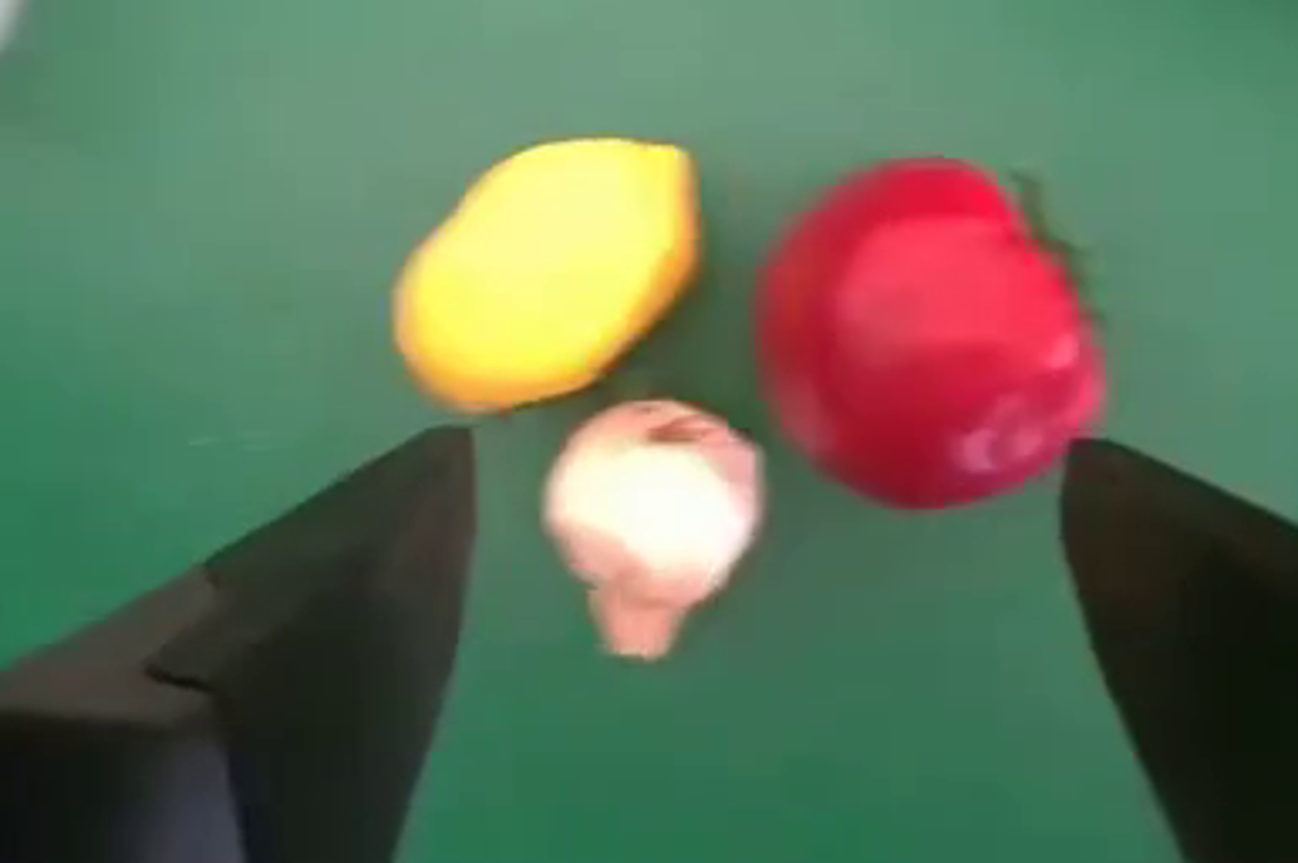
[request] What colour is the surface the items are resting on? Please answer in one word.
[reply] Green
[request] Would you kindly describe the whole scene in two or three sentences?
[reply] Three items sit close together on a plain green surface: a yellow lemon, a red tomato-like item and a pale mushroom. Two dark gripper fingers reach in from the lower left and lower right. The picture is slightly blurry.
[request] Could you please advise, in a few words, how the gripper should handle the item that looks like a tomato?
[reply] Gently, around its rounded sides.
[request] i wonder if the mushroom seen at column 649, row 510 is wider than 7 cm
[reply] No.
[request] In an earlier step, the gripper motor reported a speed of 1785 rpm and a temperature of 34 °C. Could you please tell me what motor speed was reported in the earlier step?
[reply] The reported motor speed was 1785 rpm.
